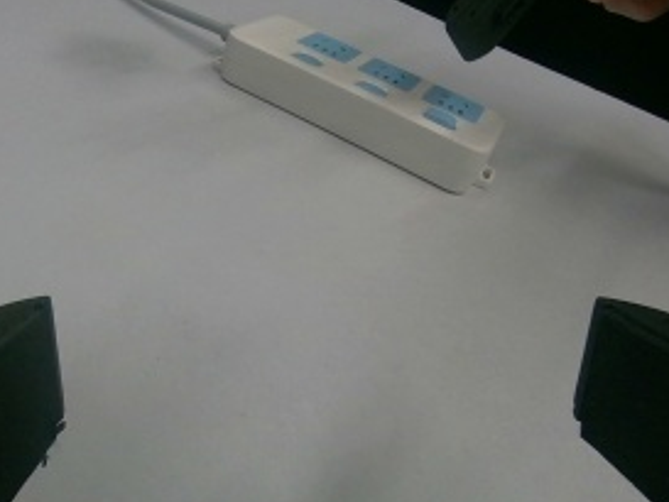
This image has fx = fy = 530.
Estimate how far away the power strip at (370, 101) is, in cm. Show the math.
True size ≈ 16.4 cm
Edge pixels: (229, 32), (486, 158)
Apparent size = sqrt((486 - 229)^2 + (158 - 32)^2) = 286 px
Distance from the camera = focal length * true size / apparent size = 530 * 16.4 / 286 = 30.4 cm
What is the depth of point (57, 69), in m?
0.290
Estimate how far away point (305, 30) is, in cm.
34.7
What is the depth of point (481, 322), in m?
0.224
